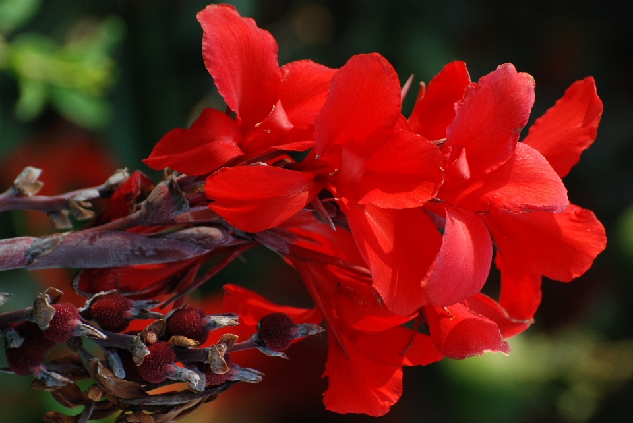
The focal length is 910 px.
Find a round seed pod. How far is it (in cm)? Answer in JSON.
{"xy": [28, 348], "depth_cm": 29.4}
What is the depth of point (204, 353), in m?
0.30
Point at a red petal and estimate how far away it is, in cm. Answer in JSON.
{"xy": [512, 186], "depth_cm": 30.7}
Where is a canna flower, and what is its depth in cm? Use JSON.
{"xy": [508, 184], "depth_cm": 30.7}
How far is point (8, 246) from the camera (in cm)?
30.5
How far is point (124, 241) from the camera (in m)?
0.31
